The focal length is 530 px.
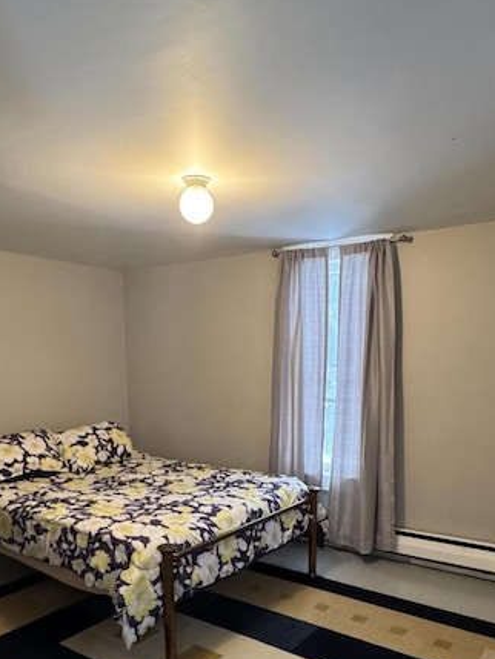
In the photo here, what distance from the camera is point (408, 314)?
3.56m

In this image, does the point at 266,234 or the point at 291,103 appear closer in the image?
the point at 291,103

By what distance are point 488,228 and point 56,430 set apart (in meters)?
3.44

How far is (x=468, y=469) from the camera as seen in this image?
3236 millimetres

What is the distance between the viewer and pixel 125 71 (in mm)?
1655

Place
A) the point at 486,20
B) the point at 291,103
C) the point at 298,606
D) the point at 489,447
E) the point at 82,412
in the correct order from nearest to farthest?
the point at 486,20, the point at 291,103, the point at 298,606, the point at 489,447, the point at 82,412

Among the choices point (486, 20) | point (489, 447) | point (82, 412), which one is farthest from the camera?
point (82, 412)

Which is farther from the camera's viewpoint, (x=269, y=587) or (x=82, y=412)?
(x=82, y=412)

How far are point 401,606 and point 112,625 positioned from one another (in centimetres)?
158

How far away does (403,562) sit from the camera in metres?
3.30

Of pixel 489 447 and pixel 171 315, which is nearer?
pixel 489 447

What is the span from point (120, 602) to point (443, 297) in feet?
8.64

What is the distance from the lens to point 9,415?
3.95 meters

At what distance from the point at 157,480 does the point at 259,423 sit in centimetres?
102

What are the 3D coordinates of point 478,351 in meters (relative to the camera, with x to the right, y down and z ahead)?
(1.42, 0.18, 3.29)

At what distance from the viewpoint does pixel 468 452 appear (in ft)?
10.7

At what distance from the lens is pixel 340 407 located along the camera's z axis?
12.0 feet

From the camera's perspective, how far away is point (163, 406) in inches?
184

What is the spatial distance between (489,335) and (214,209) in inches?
70.5

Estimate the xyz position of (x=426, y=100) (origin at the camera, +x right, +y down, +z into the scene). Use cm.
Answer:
(56, -67, 185)

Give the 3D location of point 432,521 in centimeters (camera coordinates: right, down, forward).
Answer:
(124, 131, 332)

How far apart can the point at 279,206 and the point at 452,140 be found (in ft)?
3.37

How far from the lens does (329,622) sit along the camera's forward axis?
247cm
